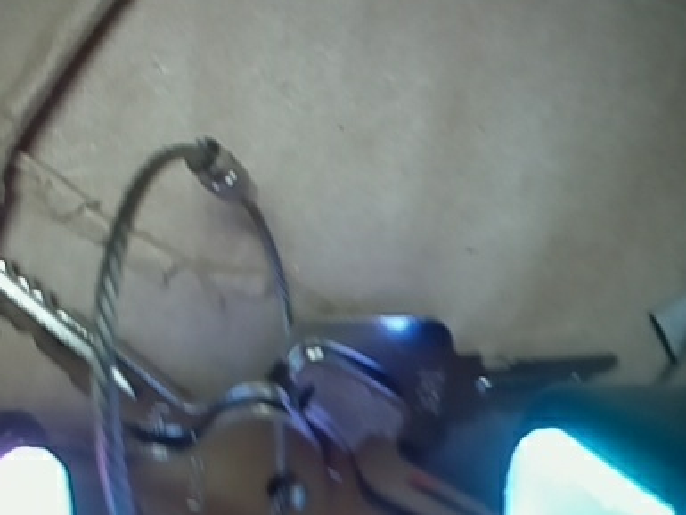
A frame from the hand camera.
Prompt: What is the depth value of the silver keys at <376, 394>?
Response: about 8.4 centimeters

Prompt: How far is point <278, 417> from me, looking through this camera?
Response: about 8.0 centimeters

Prompt: Along the viewing direction, how far away is point <551, 227>?
Response: about 9.0 centimeters

Prompt: Estimate how far from the lens point <351, 32> is.
Response: about 8.4 centimeters

Prompt: How far do you reckon the silver keys at <376, 394> is from point <551, 227>?
Response: about 3.5 centimeters

Prompt: Depth to point <268, 405>, please.
Response: about 8.0 centimeters

